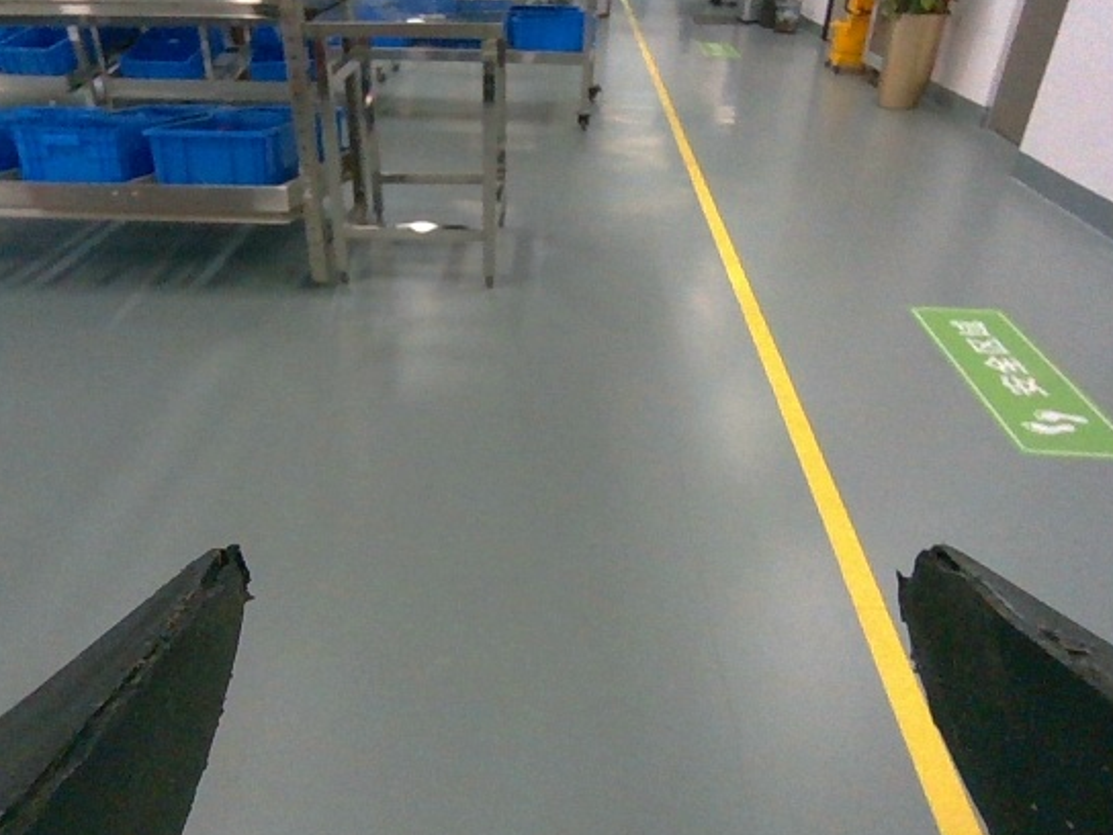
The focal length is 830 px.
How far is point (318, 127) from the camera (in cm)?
250.3
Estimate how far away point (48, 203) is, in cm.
235.5
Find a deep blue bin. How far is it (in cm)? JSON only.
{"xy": [238, 144], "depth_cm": 227.9}
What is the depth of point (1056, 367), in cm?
219.0
